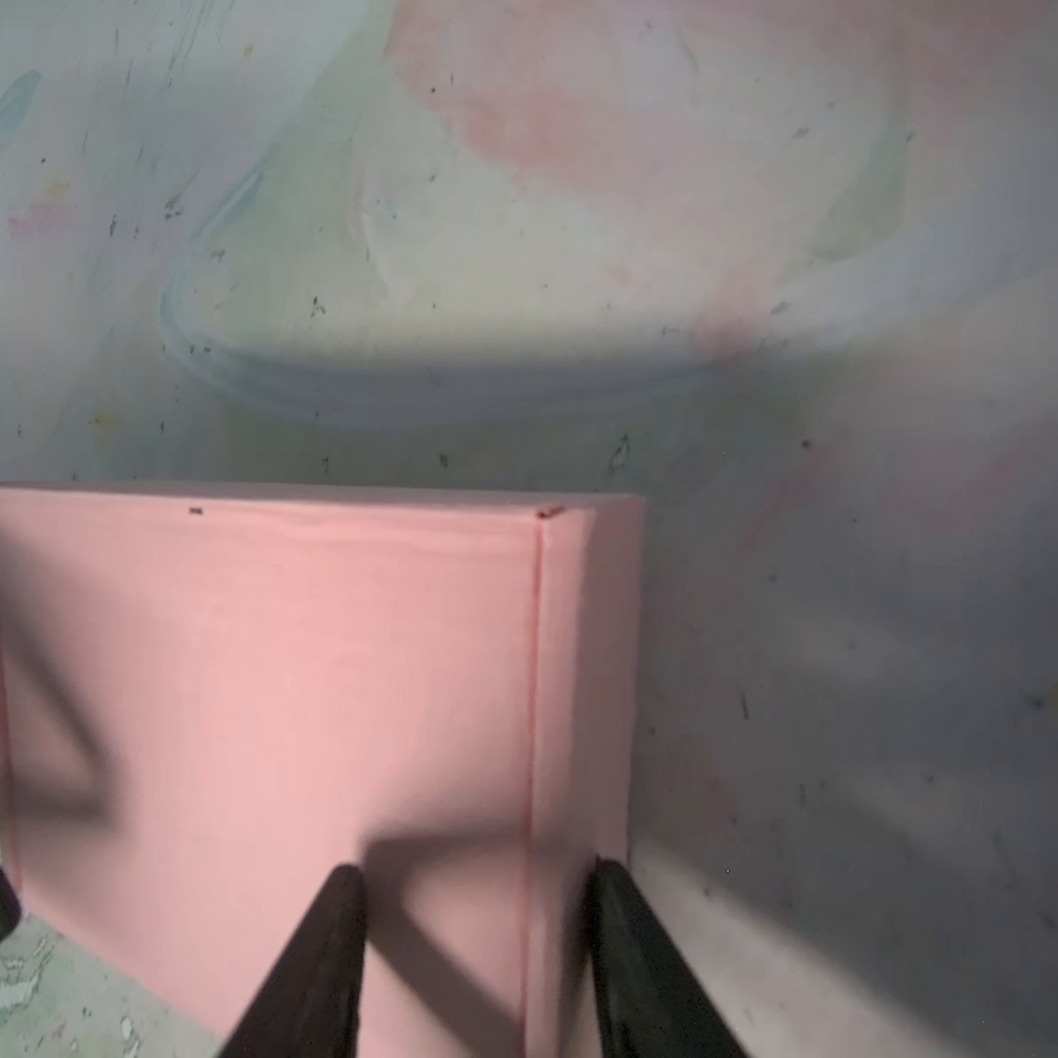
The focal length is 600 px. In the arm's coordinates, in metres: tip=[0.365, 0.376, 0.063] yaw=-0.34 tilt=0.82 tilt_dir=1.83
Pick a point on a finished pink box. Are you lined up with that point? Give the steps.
Finished pink box: pixel (298, 681)
Spot straight below the gripper: (462, 895)
Error right in the picture ~ -0.024 m
Error up in the picture ~ 0.031 m
Picture right, in the arm's axes = (cos(yaw), sin(yaw)) = (cos(-0.34), sin(-0.34)) = (0.943, -0.333)
Picture up, in the arm's axes = (-sin(yaw), cos(yaw)) = (0.333, 0.943)
Move = error right * picture right + error up * picture up = -0.024 * (0.943, -0.333) + 0.031 * (0.333, 0.943) = (-0.012, 0.037) m
Target = tip + move = (0.365, 0.376) + (-0.012, 0.037) = (0.353, 0.413) m
Length of the move = sqrt((-0.012)**2 + 0.037**2) = 0.039 m
Lined up (within 0.02 m)? 0.039 >= 0.02, so no
